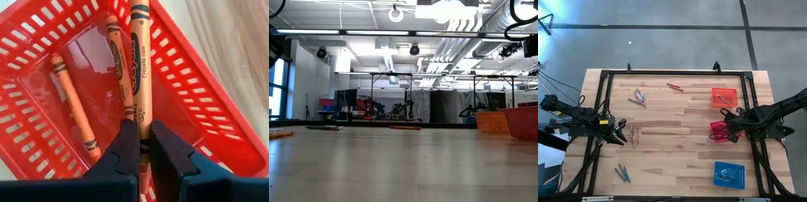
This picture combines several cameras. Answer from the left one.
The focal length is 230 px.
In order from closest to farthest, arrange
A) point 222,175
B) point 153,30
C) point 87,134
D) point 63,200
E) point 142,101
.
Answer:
point 63,200 → point 222,175 → point 142,101 → point 153,30 → point 87,134

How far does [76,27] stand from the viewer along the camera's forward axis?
163 millimetres

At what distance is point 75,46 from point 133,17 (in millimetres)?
79

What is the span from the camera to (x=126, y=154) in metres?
0.07

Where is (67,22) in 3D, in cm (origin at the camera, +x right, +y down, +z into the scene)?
(-4.6, -5.3, 15.2)

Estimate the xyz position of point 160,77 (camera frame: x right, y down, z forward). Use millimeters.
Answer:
(19, -18, 172)

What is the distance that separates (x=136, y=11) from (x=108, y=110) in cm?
8.9

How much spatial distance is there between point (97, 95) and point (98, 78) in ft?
0.04

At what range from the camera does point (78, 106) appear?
166 millimetres

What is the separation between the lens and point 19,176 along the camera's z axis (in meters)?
0.12

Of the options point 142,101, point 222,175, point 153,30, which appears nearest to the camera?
point 222,175

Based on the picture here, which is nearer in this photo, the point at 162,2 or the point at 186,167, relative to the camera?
the point at 186,167

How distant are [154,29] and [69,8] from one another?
0.06 m

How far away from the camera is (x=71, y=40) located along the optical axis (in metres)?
0.17

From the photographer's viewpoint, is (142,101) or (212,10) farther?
(212,10)

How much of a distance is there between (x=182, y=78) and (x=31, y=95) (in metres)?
0.11

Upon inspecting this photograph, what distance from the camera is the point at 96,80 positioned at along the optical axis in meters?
0.17

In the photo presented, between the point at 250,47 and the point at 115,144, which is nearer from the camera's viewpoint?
the point at 115,144

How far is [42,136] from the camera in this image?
0.15 m

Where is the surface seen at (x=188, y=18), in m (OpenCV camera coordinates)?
(0.041, -0.063, 0.174)

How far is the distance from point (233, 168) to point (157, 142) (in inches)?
3.17

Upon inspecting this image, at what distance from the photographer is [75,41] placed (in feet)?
0.55

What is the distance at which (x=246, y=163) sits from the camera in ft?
0.45
